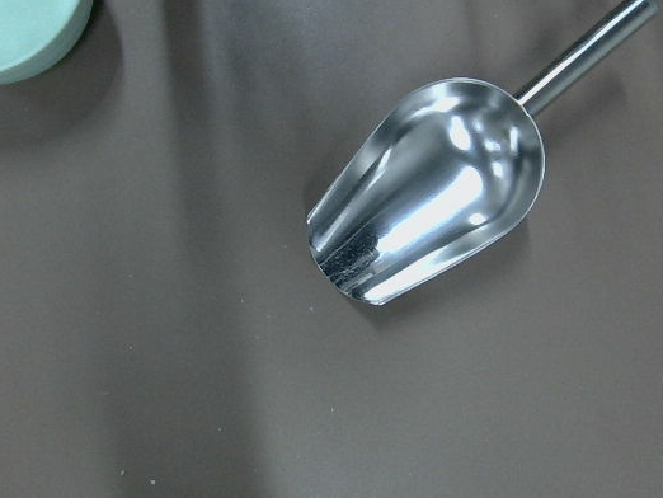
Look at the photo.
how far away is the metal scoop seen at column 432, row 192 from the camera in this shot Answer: Looks like 34.6 centimetres.
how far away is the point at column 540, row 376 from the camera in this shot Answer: Looks like 36.1 centimetres.
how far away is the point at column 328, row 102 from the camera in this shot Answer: Looks like 37.6 centimetres.
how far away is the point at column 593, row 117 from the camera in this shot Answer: Looks like 37.7 centimetres.
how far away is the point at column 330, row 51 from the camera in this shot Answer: Looks like 37.9 centimetres.
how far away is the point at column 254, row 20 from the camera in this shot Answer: Looks like 38.0 centimetres.
